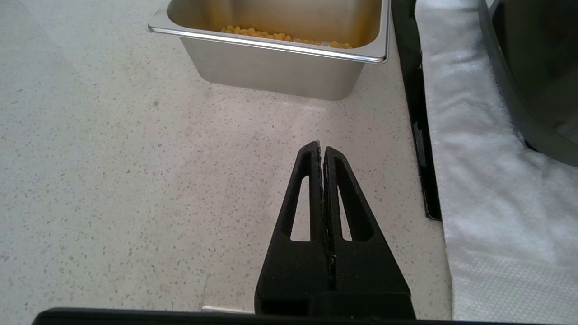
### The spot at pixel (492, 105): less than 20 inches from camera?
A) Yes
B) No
A)

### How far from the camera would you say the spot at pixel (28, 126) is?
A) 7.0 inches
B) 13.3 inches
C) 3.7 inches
B)

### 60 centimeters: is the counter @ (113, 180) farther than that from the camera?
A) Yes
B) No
B)

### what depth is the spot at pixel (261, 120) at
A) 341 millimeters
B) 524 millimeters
A)

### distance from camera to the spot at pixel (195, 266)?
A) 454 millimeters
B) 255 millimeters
B)

